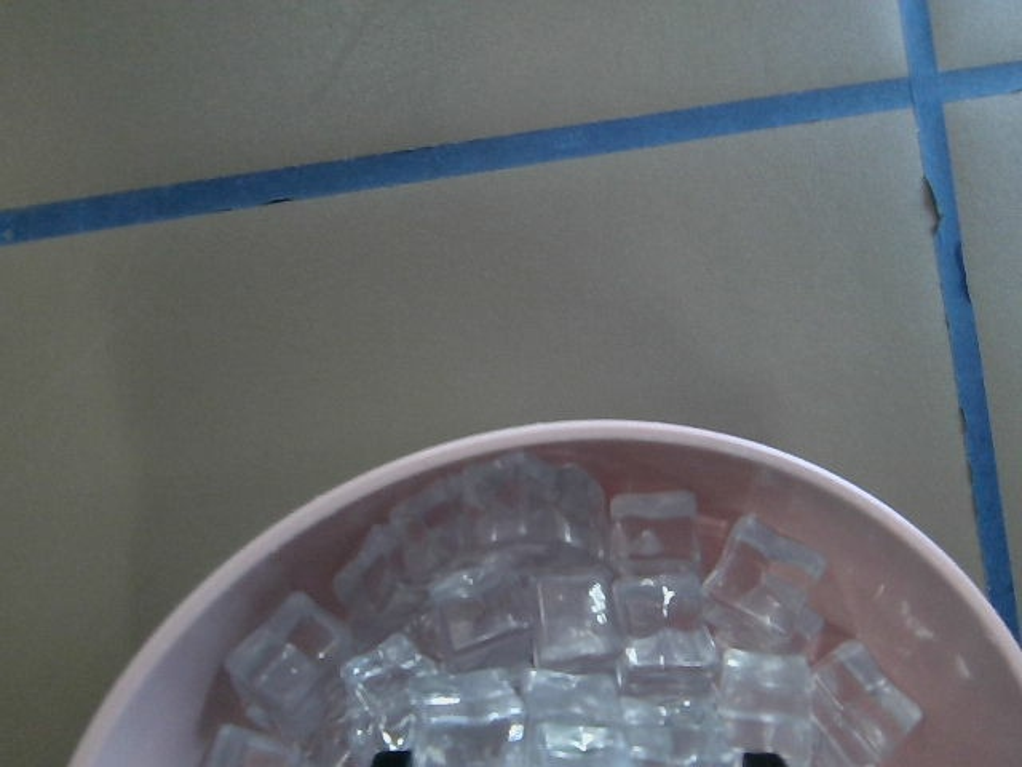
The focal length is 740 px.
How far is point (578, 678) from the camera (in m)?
0.177
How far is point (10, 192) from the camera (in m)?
0.215
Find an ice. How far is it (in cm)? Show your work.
Position in the image: (864, 715)
Edges: (819, 739), (888, 679)
Size in pixels = sqrt((888 - 819)^2 + (739 - 679)^2) = 91 px
Actual size: about 2.3 cm
Depth = focal length * actual size / size in pixels = 740 * 2.3 / 91 = 18.7 cm
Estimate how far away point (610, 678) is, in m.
0.178
